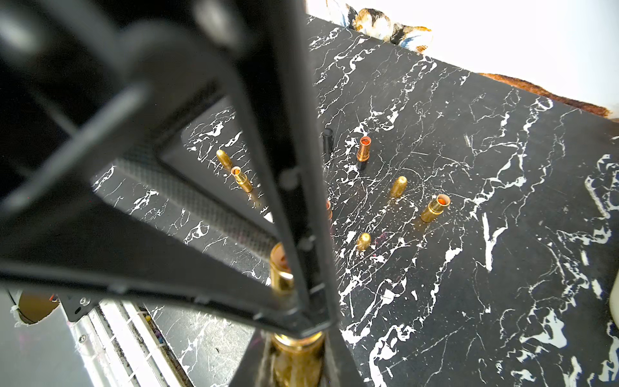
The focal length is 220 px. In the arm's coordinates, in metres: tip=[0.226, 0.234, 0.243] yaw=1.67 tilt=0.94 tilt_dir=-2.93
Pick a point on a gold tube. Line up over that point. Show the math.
Gold tube: pixel (435, 208)
Where the gripper would land: (325, 316)
Offset right in the picture ≈ 0.158 m
Offset up in the picture ≈ 0.124 m
Picture right, in the arm's axes = (cos(yaw), sin(yaw)) = (cos(1.67), sin(1.67)) = (-0.099, 0.995)
Picture up, in the arm's axes = (-sin(yaw), cos(yaw)) = (-0.995, -0.099)
Move = offset right * picture right + offset up * picture up = 0.158 * (-0.099, 0.995) + 0.124 * (-0.995, -0.099) = (-0.139, 0.145) m
Target = tip + move = (0.226, 0.234) + (-0.139, 0.145) = (0.087, 0.379) m
Length of the move = sqrt((-0.139)^2 + 0.145^2) = 0.201 m
Already lined up (within 0.02 m)? 0.201 >= 0.02, so no
